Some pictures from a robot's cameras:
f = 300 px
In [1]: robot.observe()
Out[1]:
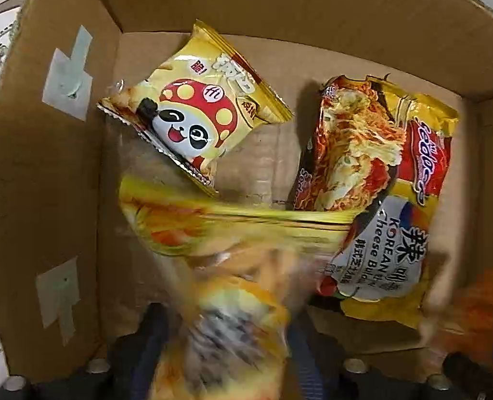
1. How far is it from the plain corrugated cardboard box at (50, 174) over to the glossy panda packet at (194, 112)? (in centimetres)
8.3
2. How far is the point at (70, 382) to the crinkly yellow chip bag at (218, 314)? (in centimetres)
5.3
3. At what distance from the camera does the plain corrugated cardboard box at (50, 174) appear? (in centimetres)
12.3
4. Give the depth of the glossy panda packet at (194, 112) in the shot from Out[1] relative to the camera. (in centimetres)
15.5
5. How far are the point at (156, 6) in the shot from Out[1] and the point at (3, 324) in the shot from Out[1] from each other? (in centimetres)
19.1
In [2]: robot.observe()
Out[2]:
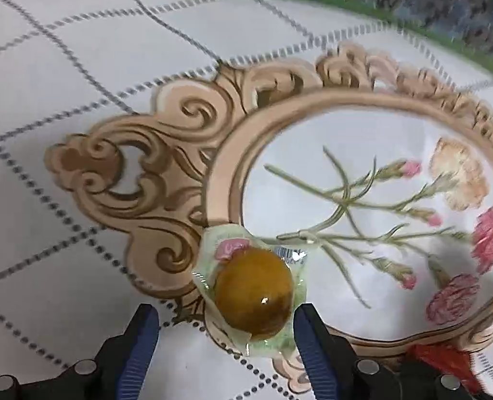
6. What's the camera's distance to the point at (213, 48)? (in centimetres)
14.9
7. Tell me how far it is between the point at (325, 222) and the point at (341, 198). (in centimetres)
1.7
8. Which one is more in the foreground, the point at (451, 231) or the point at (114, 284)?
point at (114, 284)
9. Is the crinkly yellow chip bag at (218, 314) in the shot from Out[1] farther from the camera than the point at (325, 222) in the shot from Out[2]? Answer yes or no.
No.
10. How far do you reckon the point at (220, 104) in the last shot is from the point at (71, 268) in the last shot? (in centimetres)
10.9
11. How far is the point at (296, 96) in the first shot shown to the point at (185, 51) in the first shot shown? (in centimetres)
8.3
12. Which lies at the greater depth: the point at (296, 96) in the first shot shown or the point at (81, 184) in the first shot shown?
point at (296, 96) in the first shot shown
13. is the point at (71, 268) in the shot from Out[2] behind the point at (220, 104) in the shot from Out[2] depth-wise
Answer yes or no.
No.
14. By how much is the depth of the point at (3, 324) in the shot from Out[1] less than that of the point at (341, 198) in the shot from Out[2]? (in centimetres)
8.0
